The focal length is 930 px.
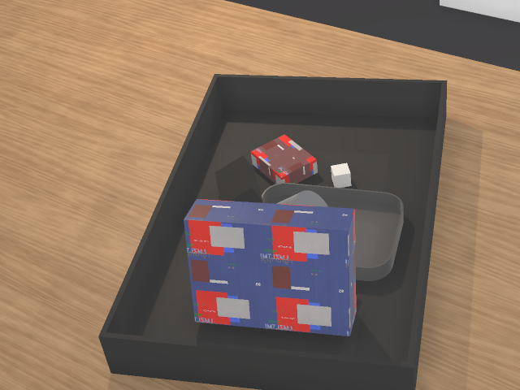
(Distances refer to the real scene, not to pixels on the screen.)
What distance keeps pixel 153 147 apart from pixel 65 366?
479 millimetres

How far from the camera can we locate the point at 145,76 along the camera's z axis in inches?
70.30

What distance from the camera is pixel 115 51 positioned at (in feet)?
6.130

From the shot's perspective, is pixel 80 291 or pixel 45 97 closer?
pixel 80 291

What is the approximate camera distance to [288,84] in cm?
160.1

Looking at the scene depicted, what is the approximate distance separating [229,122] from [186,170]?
0.624ft

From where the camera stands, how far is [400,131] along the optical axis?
1.564 m

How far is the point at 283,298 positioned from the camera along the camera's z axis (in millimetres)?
1220

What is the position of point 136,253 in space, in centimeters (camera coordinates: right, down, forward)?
(-17.2, 8.2, 130.3)

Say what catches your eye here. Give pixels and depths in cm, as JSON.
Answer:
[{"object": "box", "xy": [272, 266], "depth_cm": 120.0}]

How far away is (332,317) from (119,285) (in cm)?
33.8

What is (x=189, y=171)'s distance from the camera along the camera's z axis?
1499 mm

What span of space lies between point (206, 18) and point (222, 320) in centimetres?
85.9

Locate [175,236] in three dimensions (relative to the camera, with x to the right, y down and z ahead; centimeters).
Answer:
(-12.9, 6.4, 142.7)

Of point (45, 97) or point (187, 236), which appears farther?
point (45, 97)

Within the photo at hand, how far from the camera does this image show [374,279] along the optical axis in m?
1.311

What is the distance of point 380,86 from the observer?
156.2 cm

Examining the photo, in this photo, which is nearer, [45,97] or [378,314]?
[378,314]
